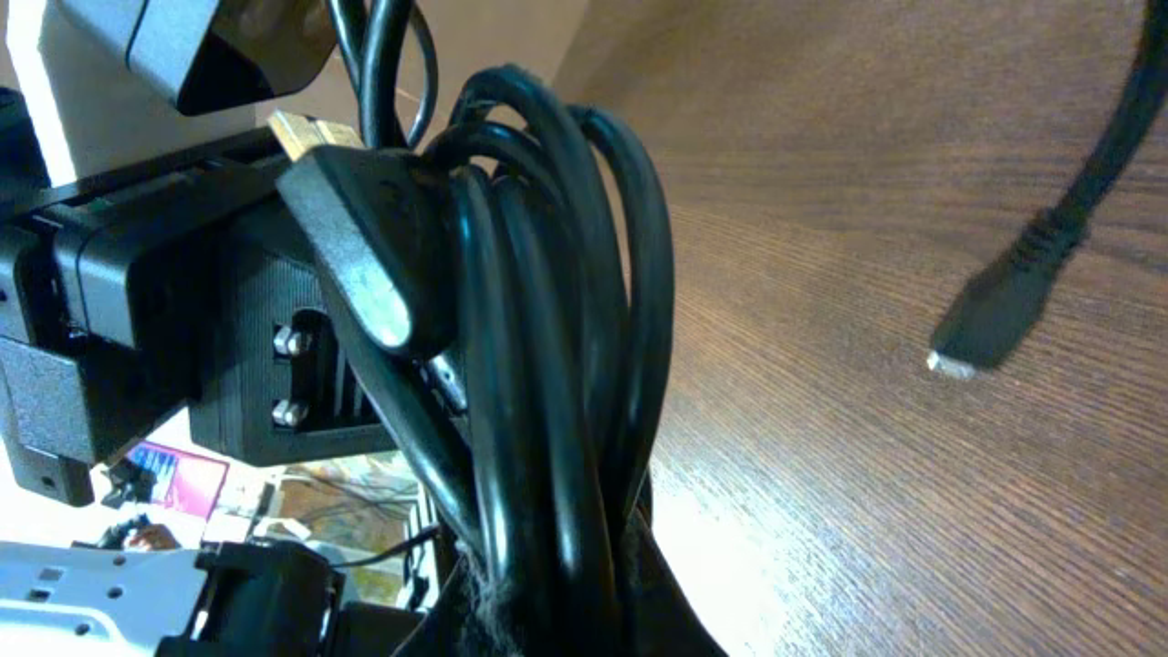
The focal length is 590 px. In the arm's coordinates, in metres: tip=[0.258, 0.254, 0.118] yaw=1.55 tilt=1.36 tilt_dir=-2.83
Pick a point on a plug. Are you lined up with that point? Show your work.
Plug: pixel (995, 311)
Where the gripper would land if lowered straight down: below the picture
Offset right in the picture: about 0.040 m
Offset up in the picture: about 0.092 m
Picture right, in the arm's axes = (cos(yaw), sin(yaw)) = (cos(1.55), sin(1.55)) = (0.021, 1.000)
Picture up, in the arm's axes = (-sin(yaw), cos(yaw)) = (-1.000, 0.021)
Move = offset right * picture right + offset up * picture up = 0.040 * (0.021, 1.000) + 0.092 * (-1.000, 0.021) = (-0.091, 0.042) m
Goal = tip + move = (0.258, 0.254) + (-0.091, 0.042) = (0.167, 0.296) m
Length of the move = sqrt((-0.091)^2 + 0.042^2) = 0.100 m
Lined up (within 0.02 m)? 0.100 >= 0.02, so no
